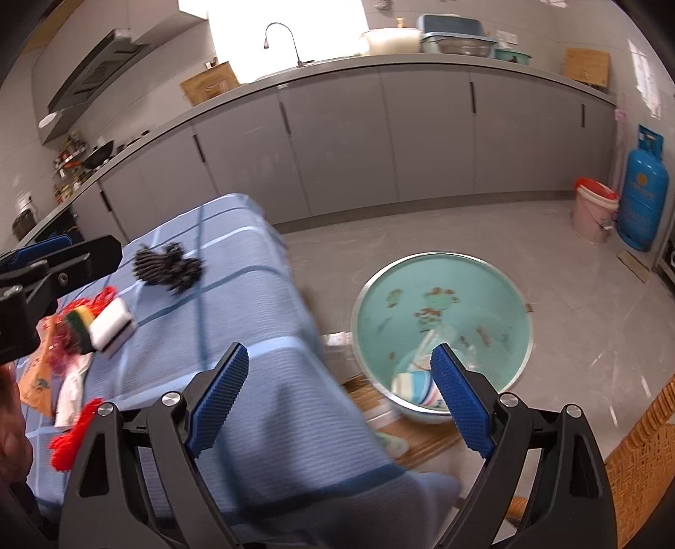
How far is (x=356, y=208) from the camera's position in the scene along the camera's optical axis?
1.22 m

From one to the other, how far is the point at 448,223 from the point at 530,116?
75.0 cm

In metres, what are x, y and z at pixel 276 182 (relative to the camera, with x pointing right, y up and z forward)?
(-0.287, 0.440, 1.126)

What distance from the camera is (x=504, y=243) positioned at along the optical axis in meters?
0.95

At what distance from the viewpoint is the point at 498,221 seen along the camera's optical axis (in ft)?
3.49

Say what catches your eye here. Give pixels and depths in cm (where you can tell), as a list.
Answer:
- white crumpled scrap [70, 397]
- orange wrapper [36, 380]
- striped paper cup [414, 384]: 34.1 cm
- basin [443, 270]: 35.5 cm

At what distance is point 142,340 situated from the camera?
201mm

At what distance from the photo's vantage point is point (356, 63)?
76.9 centimetres

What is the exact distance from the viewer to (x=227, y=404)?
84mm

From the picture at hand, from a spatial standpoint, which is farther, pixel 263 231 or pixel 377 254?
pixel 377 254

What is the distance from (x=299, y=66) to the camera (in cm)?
110.0

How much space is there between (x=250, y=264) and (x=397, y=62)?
40.76 inches

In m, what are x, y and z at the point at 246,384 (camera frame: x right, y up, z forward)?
(-0.057, -0.066, 0.147)

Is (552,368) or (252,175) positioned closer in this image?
(552,368)

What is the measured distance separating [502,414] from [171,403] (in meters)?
0.10

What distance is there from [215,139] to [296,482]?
49.31 inches

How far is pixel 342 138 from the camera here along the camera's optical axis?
996 mm
